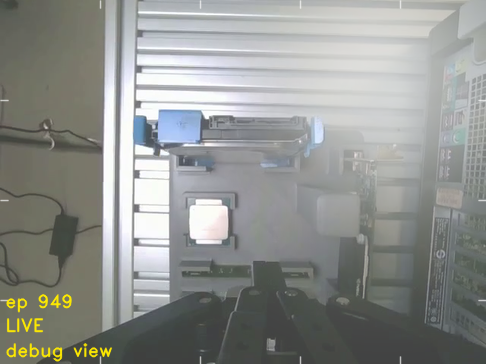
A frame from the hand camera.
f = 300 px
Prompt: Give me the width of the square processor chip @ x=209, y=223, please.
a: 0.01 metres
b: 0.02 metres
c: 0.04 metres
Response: c

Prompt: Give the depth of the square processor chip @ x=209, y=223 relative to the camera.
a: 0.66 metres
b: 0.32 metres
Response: b

